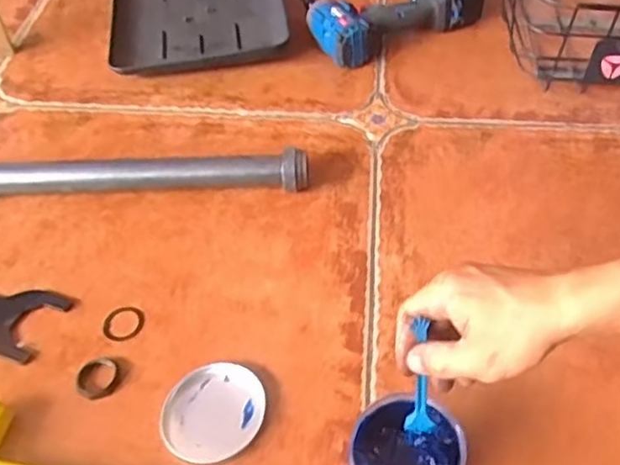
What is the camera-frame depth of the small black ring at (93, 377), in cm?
57.2
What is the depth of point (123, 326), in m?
0.613
